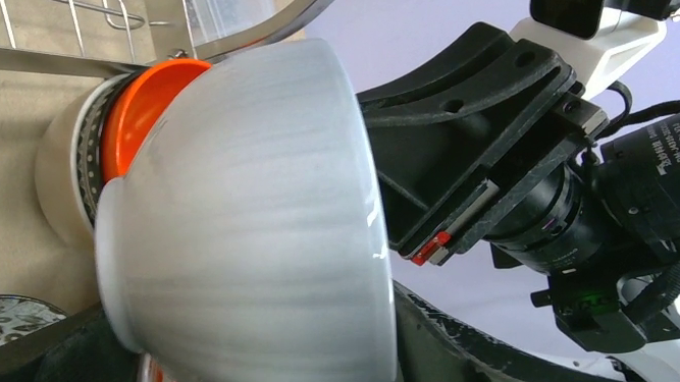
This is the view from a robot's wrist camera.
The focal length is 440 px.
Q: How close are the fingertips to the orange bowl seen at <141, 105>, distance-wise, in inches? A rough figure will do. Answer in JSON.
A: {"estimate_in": 5}
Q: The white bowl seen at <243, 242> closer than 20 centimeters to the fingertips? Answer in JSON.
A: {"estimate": true}
